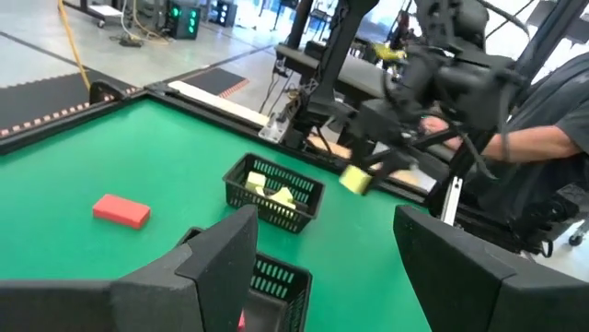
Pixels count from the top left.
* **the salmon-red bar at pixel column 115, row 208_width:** 3.4 cm
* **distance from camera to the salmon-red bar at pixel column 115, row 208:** 40.1 cm
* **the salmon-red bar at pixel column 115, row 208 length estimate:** 6.9 cm
